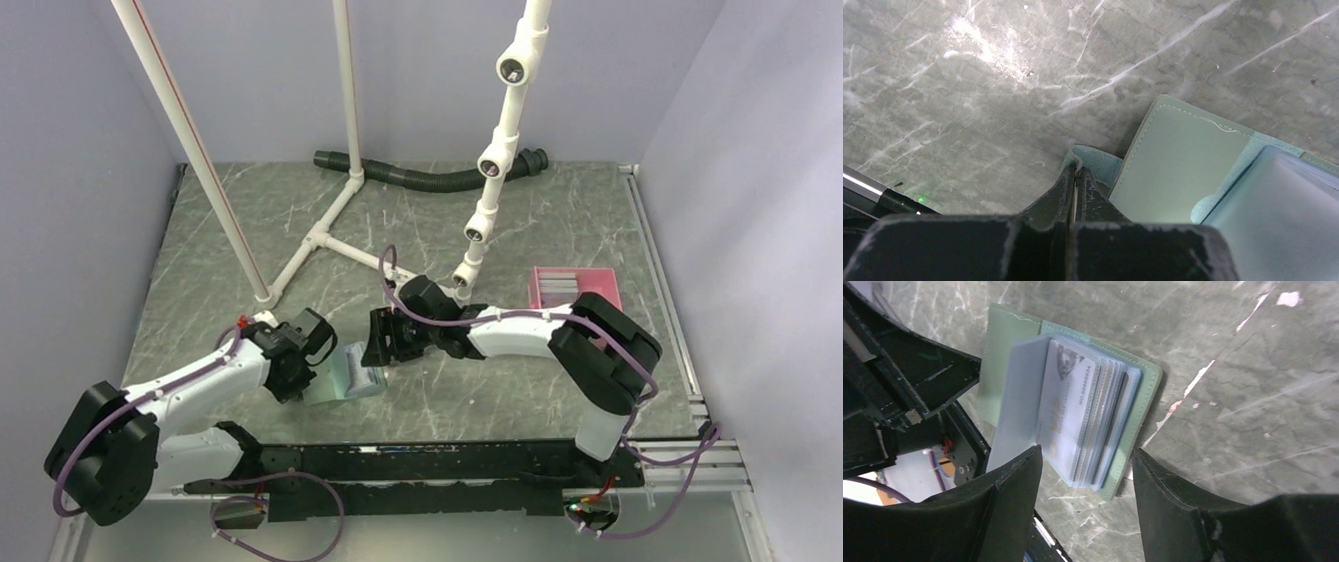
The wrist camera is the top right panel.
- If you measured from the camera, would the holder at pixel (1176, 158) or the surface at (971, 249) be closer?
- The surface at (971, 249)
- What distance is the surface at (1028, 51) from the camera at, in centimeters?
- Approximately 12.6 centimeters
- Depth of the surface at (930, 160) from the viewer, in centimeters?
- Approximately 15.8 centimeters
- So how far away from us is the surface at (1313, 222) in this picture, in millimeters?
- Approximately 113 millimeters
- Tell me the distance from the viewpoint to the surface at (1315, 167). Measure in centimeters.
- Approximately 14.1 centimeters
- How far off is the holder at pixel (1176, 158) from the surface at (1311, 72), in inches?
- Approximately 3.1 inches
